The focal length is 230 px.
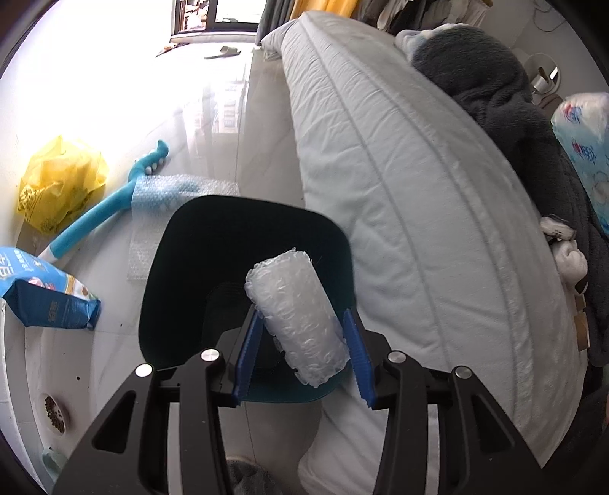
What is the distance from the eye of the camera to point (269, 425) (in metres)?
0.388

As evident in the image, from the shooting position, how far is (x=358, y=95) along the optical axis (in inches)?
10.25

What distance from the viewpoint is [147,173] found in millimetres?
543

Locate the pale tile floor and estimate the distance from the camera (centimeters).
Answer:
(228, 114), 75.1 centimeters

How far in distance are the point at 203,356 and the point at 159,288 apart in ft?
0.598

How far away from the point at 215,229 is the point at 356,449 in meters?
0.301

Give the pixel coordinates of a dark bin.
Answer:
(183, 267)

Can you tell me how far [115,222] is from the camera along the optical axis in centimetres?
47.3

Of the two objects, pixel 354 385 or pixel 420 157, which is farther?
pixel 354 385

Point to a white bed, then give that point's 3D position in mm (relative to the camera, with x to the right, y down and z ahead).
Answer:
(400, 190), at (90, -57, 199)

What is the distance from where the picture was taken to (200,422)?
0.149 feet

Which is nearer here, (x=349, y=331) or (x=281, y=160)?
(x=349, y=331)

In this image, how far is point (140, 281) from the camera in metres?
0.441

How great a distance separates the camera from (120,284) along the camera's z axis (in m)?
0.423

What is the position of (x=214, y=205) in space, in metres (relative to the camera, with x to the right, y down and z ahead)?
(-0.104, -0.055, 0.260)

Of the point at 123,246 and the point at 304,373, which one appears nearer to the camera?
the point at 304,373

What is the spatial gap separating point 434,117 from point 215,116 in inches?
31.60

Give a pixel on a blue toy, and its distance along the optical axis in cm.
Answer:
(110, 206), 44.5 cm

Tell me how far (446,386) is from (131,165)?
83.6cm

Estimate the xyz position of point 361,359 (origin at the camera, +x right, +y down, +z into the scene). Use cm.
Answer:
(2.3, 4.2, 8.3)

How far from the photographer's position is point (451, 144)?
17.3 centimetres

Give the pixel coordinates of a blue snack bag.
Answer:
(50, 293)
